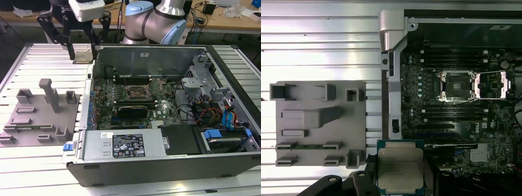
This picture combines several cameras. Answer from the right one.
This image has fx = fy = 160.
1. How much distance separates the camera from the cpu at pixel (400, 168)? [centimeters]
14.6 centimeters
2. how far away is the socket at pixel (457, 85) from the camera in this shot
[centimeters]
38.4 centimeters
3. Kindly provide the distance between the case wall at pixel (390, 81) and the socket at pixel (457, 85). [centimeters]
21.1 centimeters
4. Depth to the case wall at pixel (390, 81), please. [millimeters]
247 millimeters
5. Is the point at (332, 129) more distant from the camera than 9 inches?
Yes
